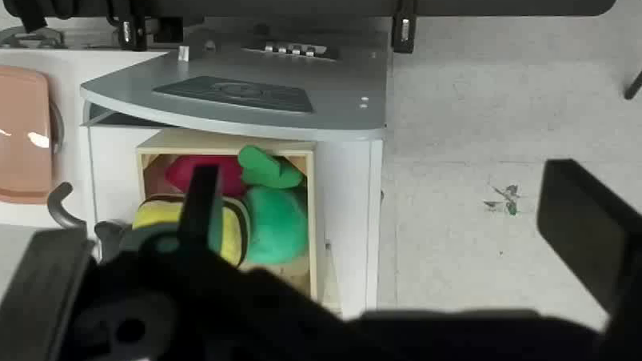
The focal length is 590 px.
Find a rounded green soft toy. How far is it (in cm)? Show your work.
Pixel: (277, 205)
Opposite edges: (275, 189), (277, 263)
Size in pixels = √((277 - 275)² + (263 - 189)²) = 74 px
Real size ≈ 5.4 cm
Distance from the camera = focal length × real size / size in pixels = 590 × 5.4 / 74 = 43.1 cm
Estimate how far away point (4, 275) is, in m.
1.546
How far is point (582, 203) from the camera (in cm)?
14.0
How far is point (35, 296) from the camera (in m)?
0.098
